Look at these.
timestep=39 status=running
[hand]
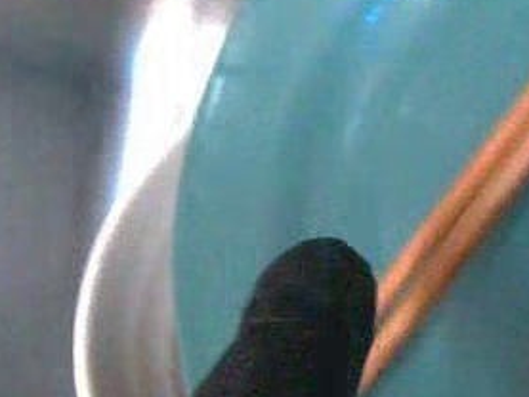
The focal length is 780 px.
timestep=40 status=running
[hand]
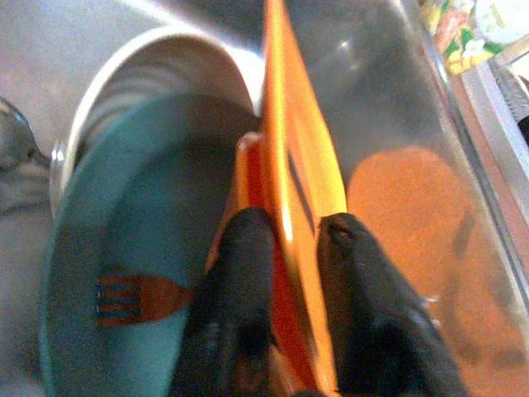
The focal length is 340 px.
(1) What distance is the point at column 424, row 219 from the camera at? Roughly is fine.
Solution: The distance from the camera to the point at column 424, row 219 is 0.26 m.
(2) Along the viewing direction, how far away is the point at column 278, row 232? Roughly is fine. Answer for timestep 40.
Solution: The camera sees the point at column 278, row 232 at a depth of 0.09 m.
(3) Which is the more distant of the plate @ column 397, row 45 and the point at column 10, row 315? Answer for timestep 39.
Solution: As for the plate @ column 397, row 45 and the point at column 10, row 315, the farther away is the point at column 10, row 315.
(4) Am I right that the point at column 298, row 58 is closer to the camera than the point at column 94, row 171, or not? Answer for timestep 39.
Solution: Yes
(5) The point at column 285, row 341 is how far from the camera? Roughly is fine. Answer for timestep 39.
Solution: The depth of the point at column 285, row 341 is 0.07 m.
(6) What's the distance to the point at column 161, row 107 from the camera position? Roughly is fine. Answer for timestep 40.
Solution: The point at column 161, row 107 appears at a camera distance of 0.15 m.
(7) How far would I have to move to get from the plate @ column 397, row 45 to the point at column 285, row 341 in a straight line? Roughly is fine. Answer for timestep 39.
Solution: Measured in 3D, the distance from the plate @ column 397, row 45 to the point at column 285, row 341 is 0.12 m.
